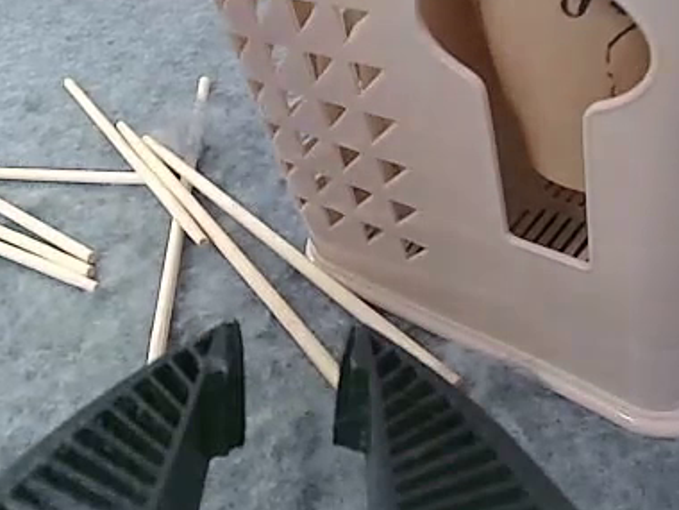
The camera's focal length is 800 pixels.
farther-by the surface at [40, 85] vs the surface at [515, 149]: 10 inches
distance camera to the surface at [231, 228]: 12 inches
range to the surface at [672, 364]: 8 inches
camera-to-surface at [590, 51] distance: 7 inches
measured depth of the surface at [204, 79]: 16 inches
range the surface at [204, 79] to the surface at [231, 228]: 5 inches
